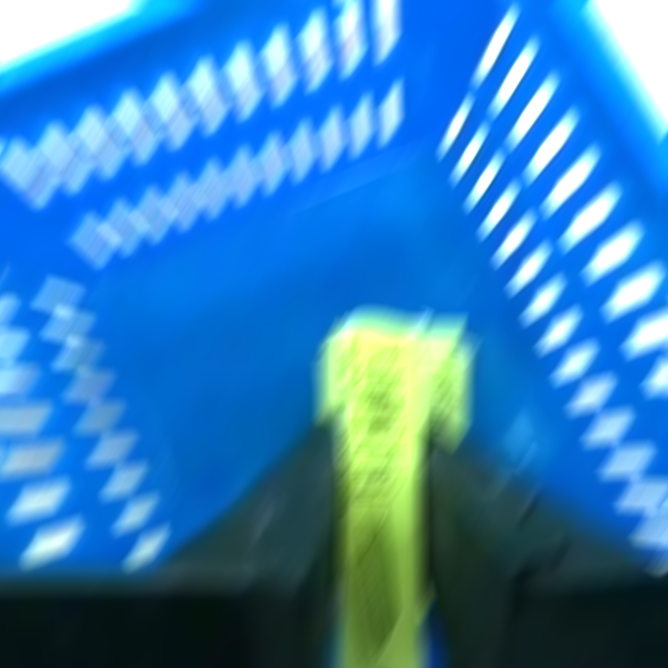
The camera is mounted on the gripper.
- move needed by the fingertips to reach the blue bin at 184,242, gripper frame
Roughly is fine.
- Estimate: 0.04m to the left, 0.03m up and 0.05m forward.
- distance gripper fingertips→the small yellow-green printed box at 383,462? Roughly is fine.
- Close to 0.02m.
